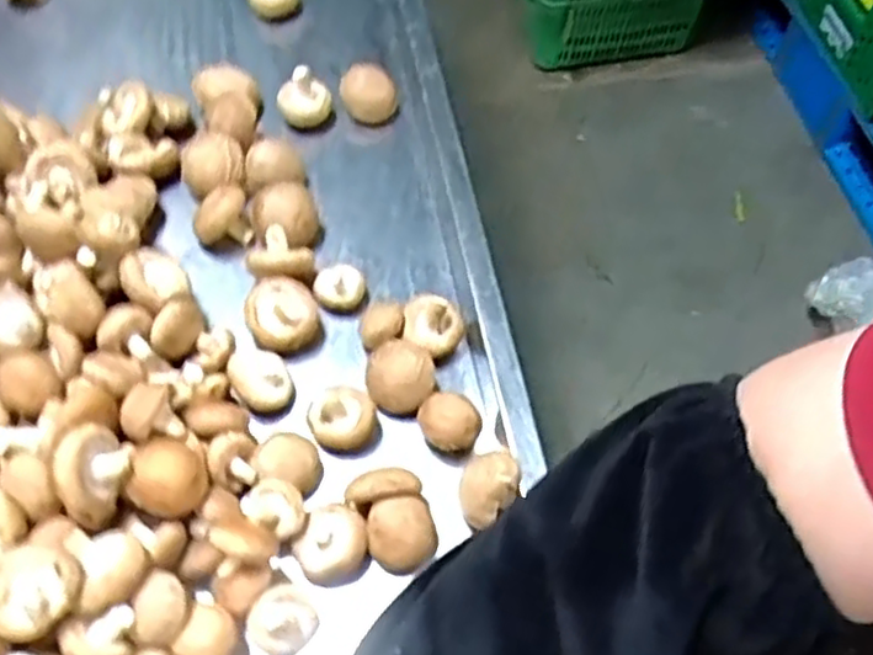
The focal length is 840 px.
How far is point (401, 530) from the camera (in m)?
0.553
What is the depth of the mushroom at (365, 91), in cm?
76.5
